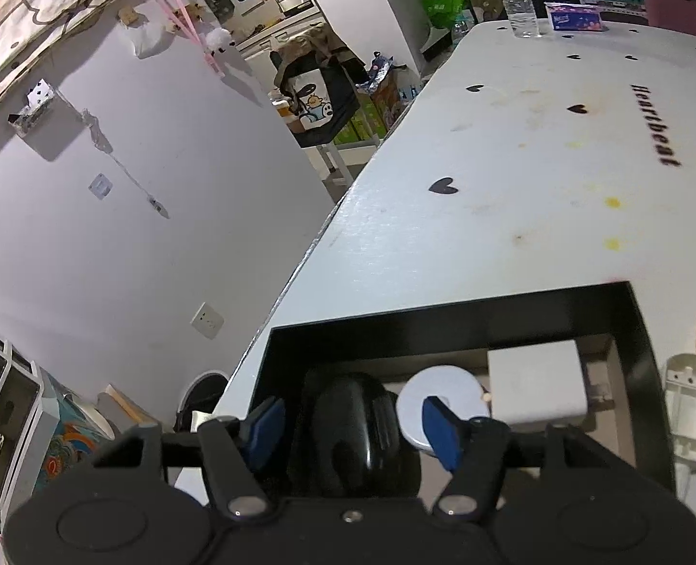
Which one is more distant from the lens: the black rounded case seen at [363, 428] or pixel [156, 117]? Pixel [156, 117]
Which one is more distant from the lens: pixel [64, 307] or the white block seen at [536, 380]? Pixel [64, 307]
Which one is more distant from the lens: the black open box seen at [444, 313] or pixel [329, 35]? Pixel [329, 35]
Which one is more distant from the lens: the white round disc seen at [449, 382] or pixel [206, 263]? Pixel [206, 263]
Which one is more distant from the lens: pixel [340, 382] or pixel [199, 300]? Pixel [199, 300]
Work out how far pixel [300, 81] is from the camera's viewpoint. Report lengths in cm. 121 cm
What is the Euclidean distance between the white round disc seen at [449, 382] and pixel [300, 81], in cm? 134 cm
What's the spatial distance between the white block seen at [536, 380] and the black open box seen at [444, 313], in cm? 6 cm
